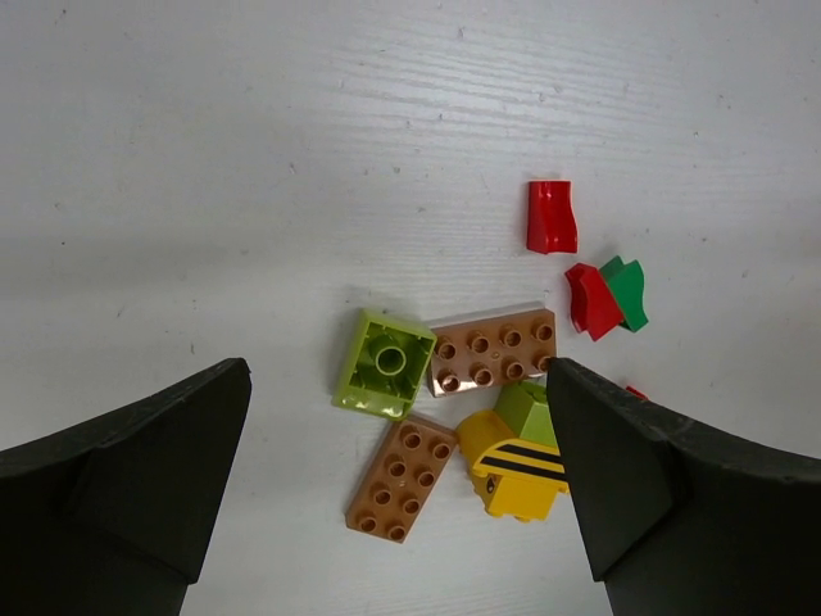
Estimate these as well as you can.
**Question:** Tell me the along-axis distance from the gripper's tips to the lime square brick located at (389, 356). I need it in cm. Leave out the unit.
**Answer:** 4.4

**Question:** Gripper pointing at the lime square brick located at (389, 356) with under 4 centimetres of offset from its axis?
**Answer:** no

